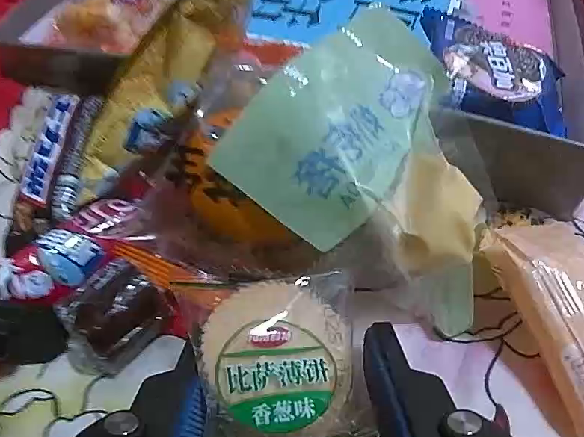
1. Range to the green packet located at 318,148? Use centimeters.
11.5 centimeters
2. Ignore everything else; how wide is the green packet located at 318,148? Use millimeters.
43 millimeters
